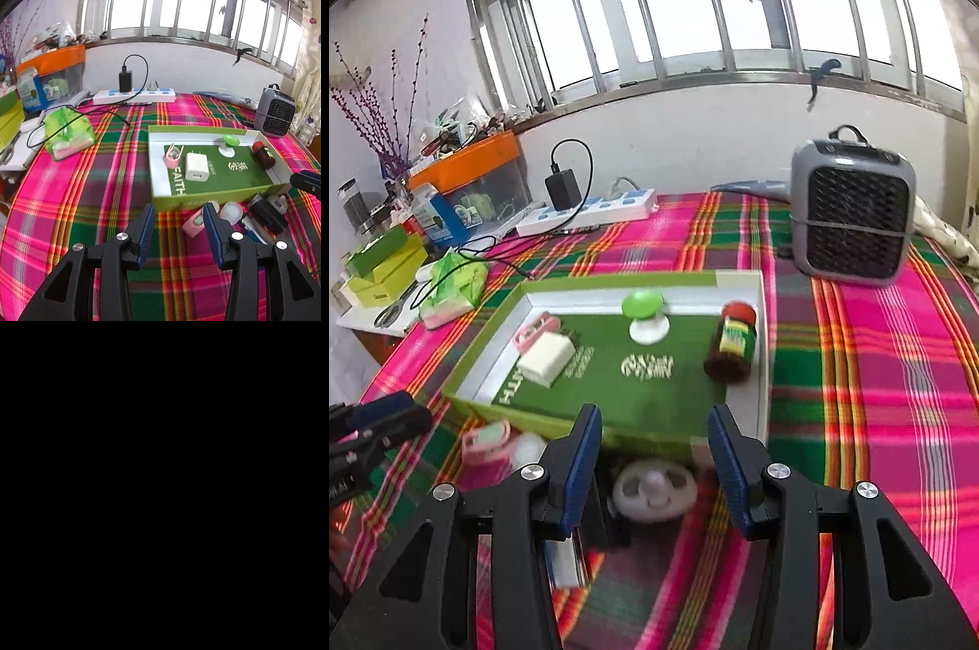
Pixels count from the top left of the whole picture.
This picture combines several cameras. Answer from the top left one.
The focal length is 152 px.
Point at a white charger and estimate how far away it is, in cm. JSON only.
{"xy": [197, 167], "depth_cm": 21.5}
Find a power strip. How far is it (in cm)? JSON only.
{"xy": [158, 98], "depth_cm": 41.4}
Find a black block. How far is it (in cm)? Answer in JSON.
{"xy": [267, 217], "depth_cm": 16.4}
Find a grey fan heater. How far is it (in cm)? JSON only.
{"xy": [274, 113], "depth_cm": 30.8}
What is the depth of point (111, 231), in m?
0.15
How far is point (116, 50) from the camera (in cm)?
45.1
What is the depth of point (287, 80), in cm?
59.0
